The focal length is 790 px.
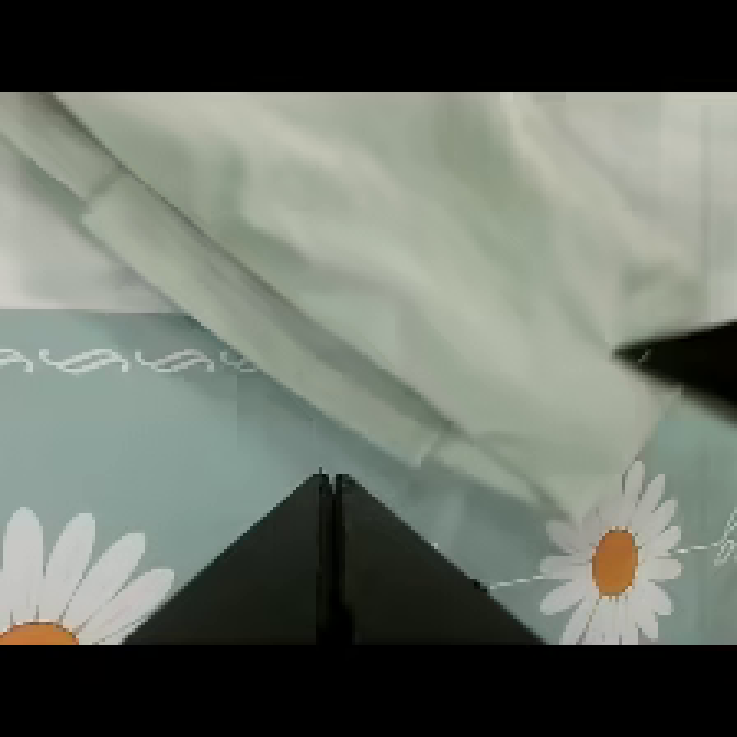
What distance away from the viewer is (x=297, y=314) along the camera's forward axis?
1.078 ft

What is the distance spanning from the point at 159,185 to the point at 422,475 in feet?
0.570

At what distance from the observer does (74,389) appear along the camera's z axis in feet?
0.944

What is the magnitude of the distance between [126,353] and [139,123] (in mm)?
84

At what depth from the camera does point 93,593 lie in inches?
11.48

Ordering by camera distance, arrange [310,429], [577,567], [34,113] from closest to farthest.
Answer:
[34,113], [310,429], [577,567]

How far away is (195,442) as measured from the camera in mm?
311

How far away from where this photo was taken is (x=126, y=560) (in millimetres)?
298

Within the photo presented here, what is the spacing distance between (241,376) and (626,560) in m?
0.255

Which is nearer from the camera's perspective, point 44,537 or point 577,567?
point 44,537

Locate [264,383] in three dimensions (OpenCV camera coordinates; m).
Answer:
(-0.032, 0.001, 0.327)

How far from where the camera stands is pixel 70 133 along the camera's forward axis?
0.286 metres

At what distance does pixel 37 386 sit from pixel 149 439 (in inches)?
1.78

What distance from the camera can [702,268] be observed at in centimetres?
47.0

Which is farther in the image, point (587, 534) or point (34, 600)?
point (587, 534)

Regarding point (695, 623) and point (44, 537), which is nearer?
point (44, 537)

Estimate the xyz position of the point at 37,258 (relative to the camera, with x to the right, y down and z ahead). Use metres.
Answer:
(-0.109, -0.044, 0.281)

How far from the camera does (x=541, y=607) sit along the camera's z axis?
0.409m

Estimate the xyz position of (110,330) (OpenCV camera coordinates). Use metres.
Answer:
(-0.087, -0.019, 0.295)

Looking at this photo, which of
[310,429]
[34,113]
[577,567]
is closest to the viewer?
[34,113]

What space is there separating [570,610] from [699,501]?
118 mm

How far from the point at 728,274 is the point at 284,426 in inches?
12.30

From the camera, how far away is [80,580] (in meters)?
0.289
